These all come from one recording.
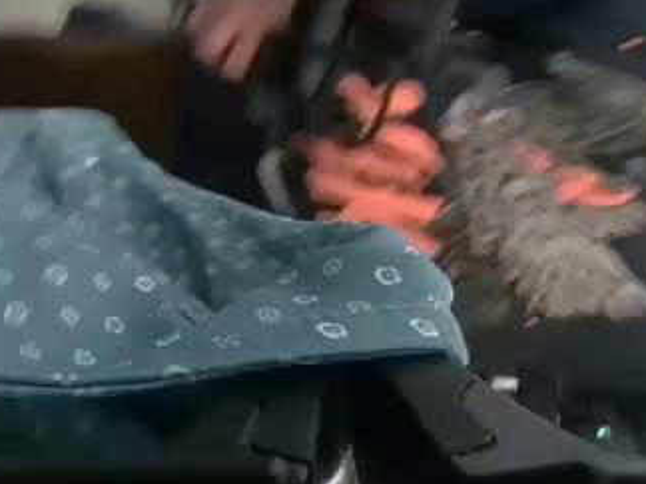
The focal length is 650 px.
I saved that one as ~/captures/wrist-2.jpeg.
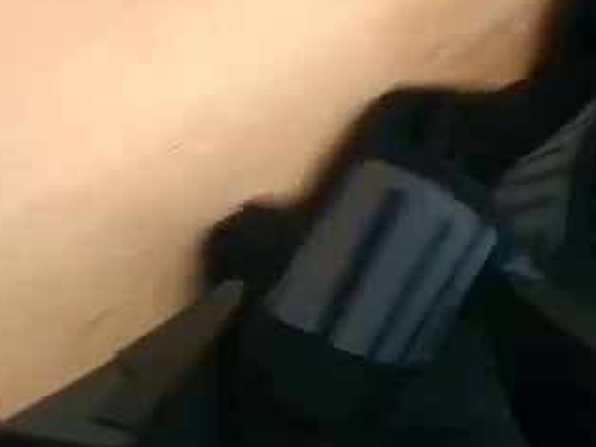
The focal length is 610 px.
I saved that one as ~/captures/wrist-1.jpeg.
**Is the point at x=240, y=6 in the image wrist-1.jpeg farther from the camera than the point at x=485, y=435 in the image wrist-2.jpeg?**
Yep

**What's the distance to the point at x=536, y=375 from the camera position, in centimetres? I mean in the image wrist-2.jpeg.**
59.4

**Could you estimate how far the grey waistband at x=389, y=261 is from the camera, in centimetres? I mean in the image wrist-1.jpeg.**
9.6

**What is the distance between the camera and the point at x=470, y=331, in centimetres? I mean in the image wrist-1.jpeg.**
10.6

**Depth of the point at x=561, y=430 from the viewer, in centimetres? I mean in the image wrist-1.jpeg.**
7.8

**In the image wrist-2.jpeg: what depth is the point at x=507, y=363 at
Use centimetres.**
59.3

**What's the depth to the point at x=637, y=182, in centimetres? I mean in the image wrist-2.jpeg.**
60.3

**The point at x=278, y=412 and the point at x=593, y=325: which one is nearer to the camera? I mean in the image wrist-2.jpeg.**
point at x=278, y=412

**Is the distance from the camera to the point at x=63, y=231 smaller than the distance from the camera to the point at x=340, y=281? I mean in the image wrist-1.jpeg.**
Nope

